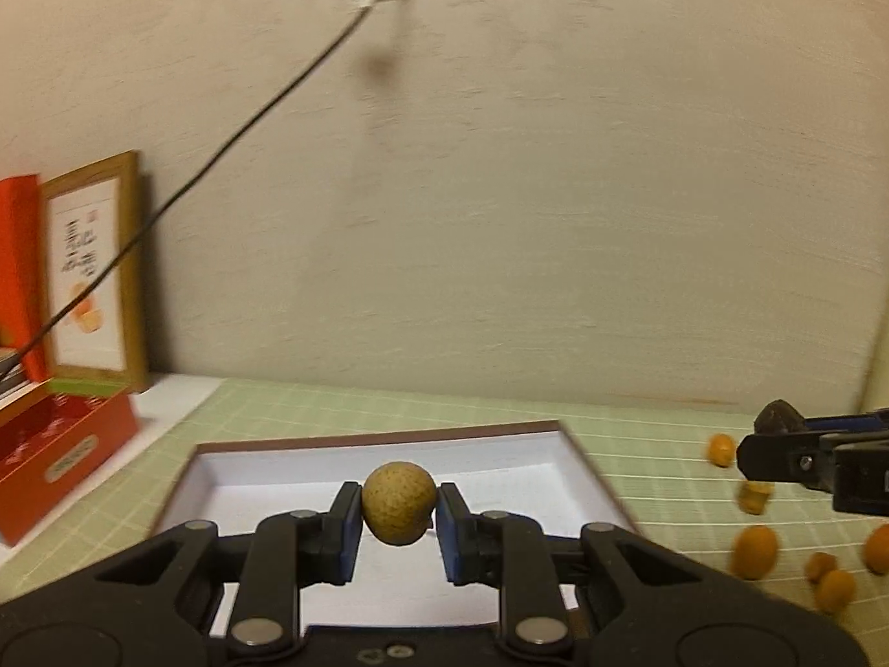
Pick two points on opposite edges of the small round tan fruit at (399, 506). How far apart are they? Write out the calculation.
Real size ≈ 2.5 cm
Edge pixels: (399, 462), (399, 545)
Apparent size = 545 - 462 = 83 px
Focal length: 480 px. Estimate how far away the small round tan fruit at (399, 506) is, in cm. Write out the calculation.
Distance = focal length · real size / apparent size = 480 · 2.5 / 83 = 14.5 cm
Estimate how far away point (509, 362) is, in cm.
57.0
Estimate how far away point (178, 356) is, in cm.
69.0
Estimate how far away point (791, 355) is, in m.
0.466
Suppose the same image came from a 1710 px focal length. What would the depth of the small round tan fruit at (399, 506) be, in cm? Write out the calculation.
Distance = focal length · real size / apparent size = 1710 · 2.5 / 83 = 51.5 cm
